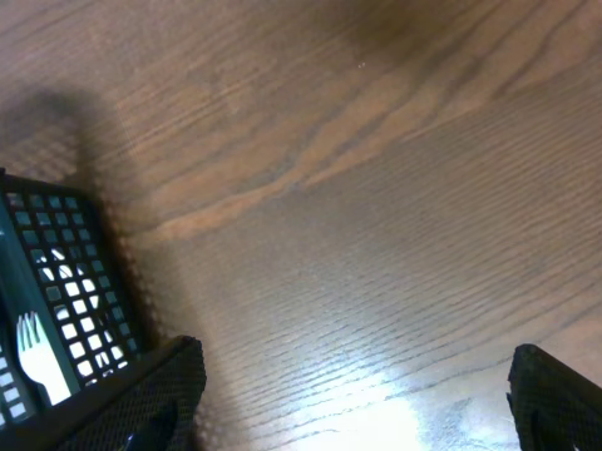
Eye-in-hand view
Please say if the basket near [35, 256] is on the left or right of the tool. left
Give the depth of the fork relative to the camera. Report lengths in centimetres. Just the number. 30.3
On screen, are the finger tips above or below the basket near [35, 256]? below
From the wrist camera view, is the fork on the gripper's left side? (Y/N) Y
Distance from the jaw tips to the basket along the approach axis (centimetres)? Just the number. 13.7
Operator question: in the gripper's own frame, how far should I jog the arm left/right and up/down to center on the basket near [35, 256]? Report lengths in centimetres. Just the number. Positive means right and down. -19.0, 4.6
